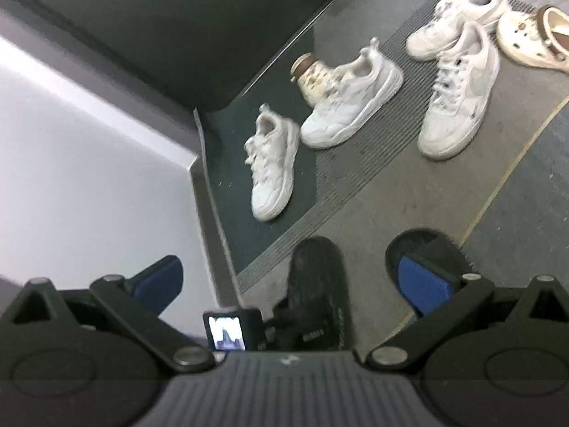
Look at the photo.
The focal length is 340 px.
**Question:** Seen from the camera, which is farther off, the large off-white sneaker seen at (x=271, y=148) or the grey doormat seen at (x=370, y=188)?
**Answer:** I think the large off-white sneaker.

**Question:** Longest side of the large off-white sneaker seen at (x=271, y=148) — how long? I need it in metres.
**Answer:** Approximately 0.276 m.

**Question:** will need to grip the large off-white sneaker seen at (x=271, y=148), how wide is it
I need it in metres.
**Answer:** I'd put it at 0.121 m.

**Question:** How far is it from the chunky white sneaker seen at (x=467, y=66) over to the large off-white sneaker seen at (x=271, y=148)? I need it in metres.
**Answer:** Close to 0.488 m.

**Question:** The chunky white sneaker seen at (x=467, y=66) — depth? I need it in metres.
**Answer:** I'd estimate 0.523 m.

